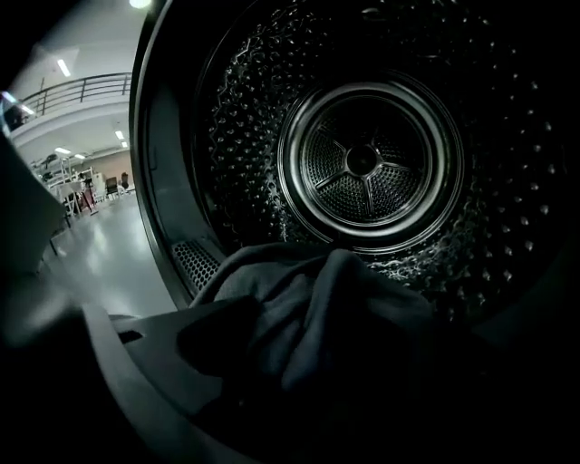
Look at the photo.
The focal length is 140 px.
How much distance separates the camera from the drum at (368, 163)? I need it in millimeters. 356 millimetres
Would the point at (251, 133) be more than 200 millimetres from the camera in this shot? (yes/no) Yes
depth from camera for the point at (258, 137)
I need it in millimeters. 381 millimetres
Estimate how far the point at (306, 193) lies from the drum at (368, 163) in the physical scene. I need it in millimeters. 237 millimetres
What's the as-the-crow-flies distance from the point at (258, 137) to the point at (251, 133)? I need it in millimeters. 31 millimetres
I want to know how far the point at (306, 193) is from the camera. I need it in millimeters. 504 millimetres
The point at (366, 175) or the point at (223, 156): which one is nearer the camera? The point at (223, 156)
In this picture, how far from the camera is the point at (325, 119)? I need it in millimeters. 374 millimetres
